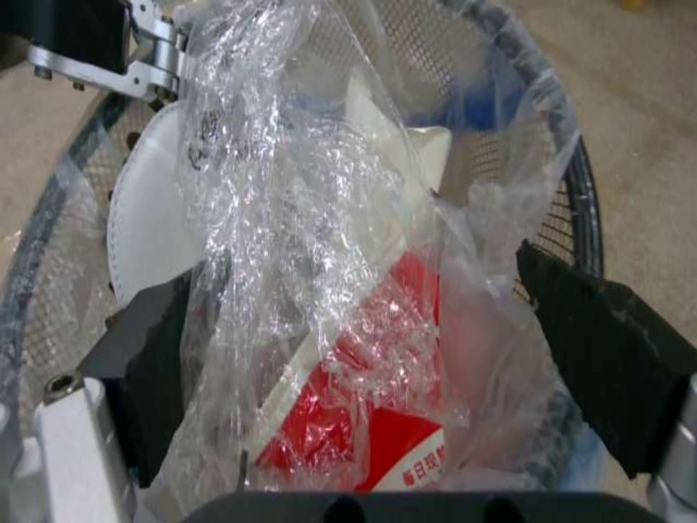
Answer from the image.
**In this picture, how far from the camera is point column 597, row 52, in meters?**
Somewhere near 0.836 m.

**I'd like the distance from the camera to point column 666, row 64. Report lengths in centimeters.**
Estimated at 80.0 cm.

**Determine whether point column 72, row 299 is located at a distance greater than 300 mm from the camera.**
No

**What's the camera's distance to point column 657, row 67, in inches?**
It's about 31.3 in away.

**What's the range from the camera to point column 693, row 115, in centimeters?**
It's roughly 71.2 cm from the lens.

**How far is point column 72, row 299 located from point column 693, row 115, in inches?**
Straight line: 40.3 in.

